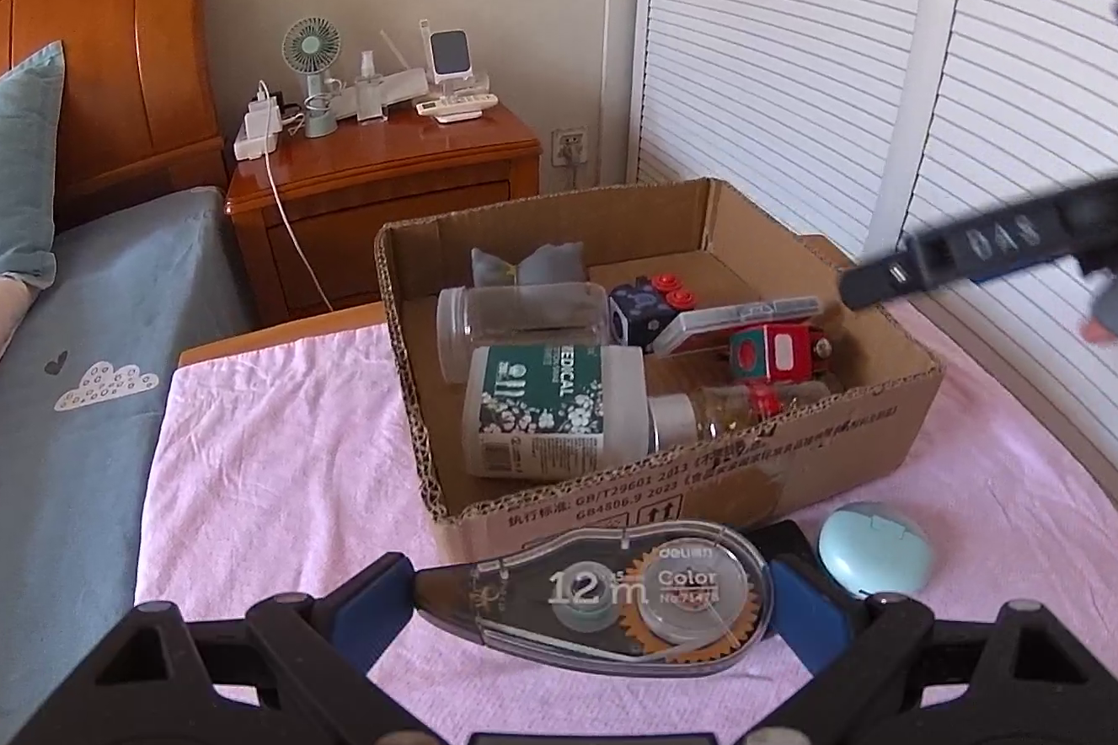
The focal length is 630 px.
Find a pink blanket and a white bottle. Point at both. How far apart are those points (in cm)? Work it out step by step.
Pink blanket: at (283, 477), depth ≈ 31.7 cm
White bottle: at (545, 412), depth ≈ 27.6 cm
Difference in the image plane ≈ 15.4 cm
Depth difference = 31.7 - 27.6 = 4.1 cm
Distance = sqrt(difference in the image plane^2 + depth difference^2) = sqrt(15.4^2 + 4.1^2) = 15.9 cm
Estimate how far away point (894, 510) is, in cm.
28.8
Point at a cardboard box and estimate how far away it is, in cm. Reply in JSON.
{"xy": [704, 233], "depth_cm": 47.3}
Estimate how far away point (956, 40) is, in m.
0.48
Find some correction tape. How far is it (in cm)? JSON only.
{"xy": [676, 598], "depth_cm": 13.5}
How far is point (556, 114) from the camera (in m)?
1.26
